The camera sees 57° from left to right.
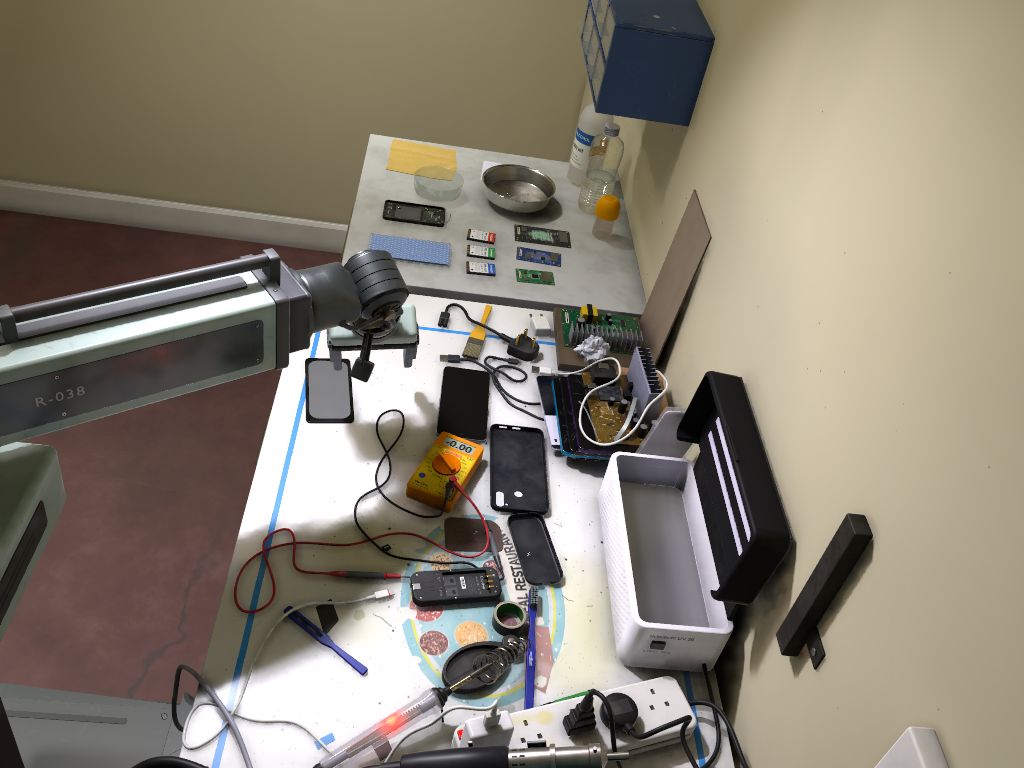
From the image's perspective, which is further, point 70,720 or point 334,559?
point 70,720

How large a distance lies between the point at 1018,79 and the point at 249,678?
91.2 centimetres

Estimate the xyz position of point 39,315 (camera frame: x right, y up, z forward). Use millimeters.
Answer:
(-439, 64, 869)

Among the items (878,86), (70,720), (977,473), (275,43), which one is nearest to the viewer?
(977,473)

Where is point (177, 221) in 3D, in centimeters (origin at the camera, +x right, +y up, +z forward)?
(-103.9, 50.5, 290.6)

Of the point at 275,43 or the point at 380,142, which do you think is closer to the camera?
the point at 380,142

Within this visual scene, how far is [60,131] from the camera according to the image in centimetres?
272.2

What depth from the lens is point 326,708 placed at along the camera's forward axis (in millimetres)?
1001

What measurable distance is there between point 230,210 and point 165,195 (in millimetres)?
196

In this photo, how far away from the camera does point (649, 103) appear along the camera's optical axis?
5.011 feet

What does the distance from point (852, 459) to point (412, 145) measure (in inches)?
54.42

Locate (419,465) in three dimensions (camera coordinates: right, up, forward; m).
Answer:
(-0.125, -0.110, 1.263)

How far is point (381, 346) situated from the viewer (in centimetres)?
124.0

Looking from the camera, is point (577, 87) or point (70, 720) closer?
point (70, 720)

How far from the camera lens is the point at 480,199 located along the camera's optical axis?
1.884 meters

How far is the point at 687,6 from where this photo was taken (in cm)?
155.7

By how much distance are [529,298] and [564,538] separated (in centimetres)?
54.3

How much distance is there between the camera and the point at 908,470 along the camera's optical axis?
0.779 m

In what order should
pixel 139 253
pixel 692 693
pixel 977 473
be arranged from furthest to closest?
pixel 139 253 > pixel 692 693 > pixel 977 473

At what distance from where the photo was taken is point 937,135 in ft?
2.604

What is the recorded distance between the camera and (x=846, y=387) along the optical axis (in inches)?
35.59

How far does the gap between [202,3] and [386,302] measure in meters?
1.818

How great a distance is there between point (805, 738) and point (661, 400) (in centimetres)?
54.9
